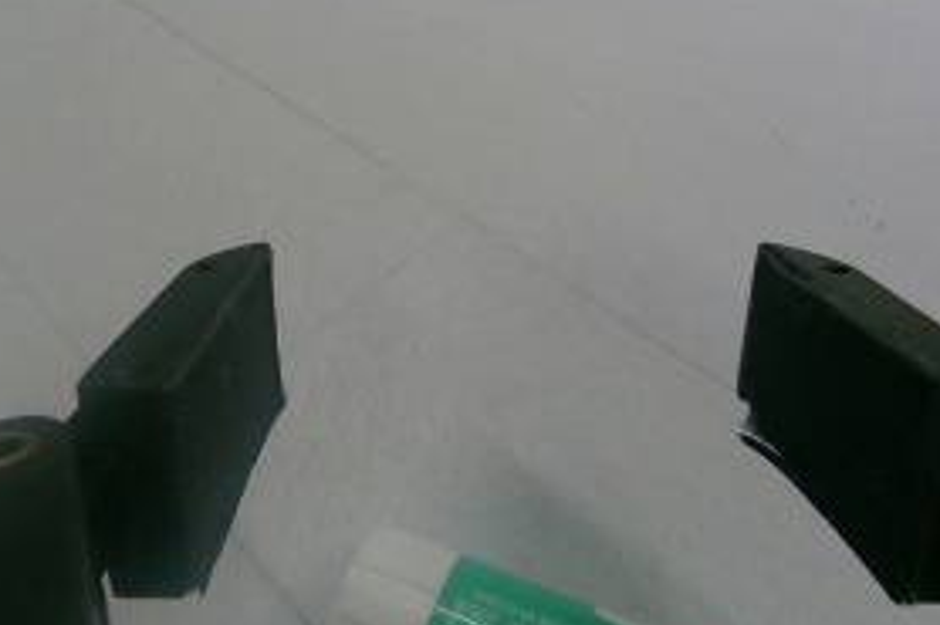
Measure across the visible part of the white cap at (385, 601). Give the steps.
True span ≈ 1.4 cm
Edges: (342, 583), (426, 619)
Span in pixels = √((426 - 342)² + (619 - 583)²) = 91 px
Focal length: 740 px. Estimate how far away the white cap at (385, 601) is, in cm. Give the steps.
Distance from the camera = focal length × true span / span in pixels = 740 × 1.4 / 91 = 11.4 cm
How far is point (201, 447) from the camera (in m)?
0.074
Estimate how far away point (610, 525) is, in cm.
14.3
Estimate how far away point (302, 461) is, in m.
0.152
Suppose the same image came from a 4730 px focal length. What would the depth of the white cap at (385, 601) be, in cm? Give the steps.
Distance from the camera = focal length × true span / span in pixels = 4730 × 1.4 / 91 = 72.8 cm
